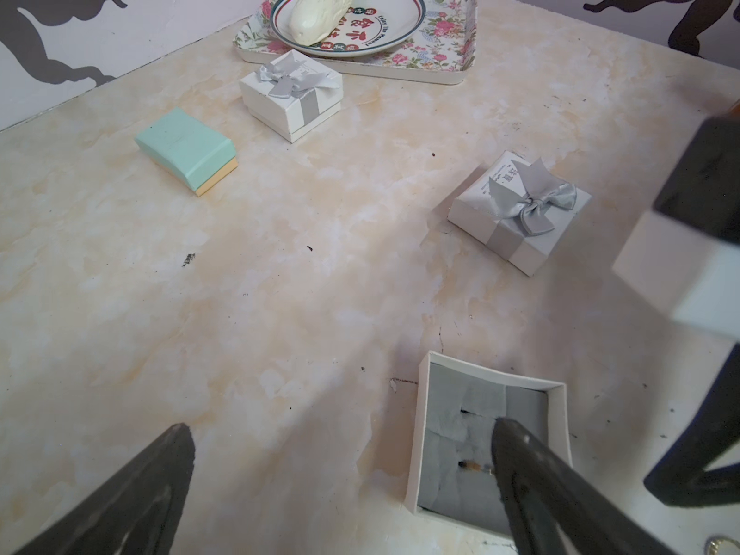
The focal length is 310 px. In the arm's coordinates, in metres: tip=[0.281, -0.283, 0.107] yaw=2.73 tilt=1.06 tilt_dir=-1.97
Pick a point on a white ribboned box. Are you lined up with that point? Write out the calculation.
White ribboned box: at (290, 116)
Where the gripper would land if lowered vertically: (345, 461)
Error right in the picture ≈ -0.047 m
Error up in the picture ≈ 0.263 m
Picture right, in the arm's axes = (cos(yaw), sin(yaw)) = (cos(2.73), sin(2.73)) = (-0.916, 0.400)
Picture up, in the arm's axes = (-sin(yaw), cos(yaw)) = (-0.400, -0.916)
Move = error right * picture right + error up * picture up = -0.047 * (-0.916, 0.400) + 0.263 * (-0.400, -0.916) = (-0.062, -0.260) m
Target = tip + move = (0.281, -0.283) + (-0.062, -0.260) = (0.219, -0.543) m
Distance to move = sqrt((-0.062)^2 + (-0.260)^2) = 0.267 m
Lined up (within 0.02 m)? 0.267 >= 0.02, so no
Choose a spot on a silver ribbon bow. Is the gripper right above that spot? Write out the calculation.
Silver ribbon bow: at (299, 87)
Where the gripper would land if lowered vertically: (345, 461)
Error right in the picture ≈ -0.039 m
Error up in the picture ≈ 0.287 m
Picture right, in the arm's axes = (cos(yaw), sin(yaw)) = (cos(2.73), sin(2.73)) = (-0.916, 0.400)
Picture up, in the arm's axes = (-sin(yaw), cos(yaw)) = (-0.400, -0.916)
Move = error right * picture right + error up * picture up = -0.039 * (-0.916, 0.400) + 0.287 * (-0.400, -0.916) = (-0.079, -0.278) m
Target = tip + move = (0.281, -0.283) + (-0.079, -0.278) = (0.202, -0.561) m
Distance to move = sqrt((-0.079)^2 + (-0.278)^2) = 0.289 m
Lined up (within 0.02 m)? 0.289 >= 0.02, so no
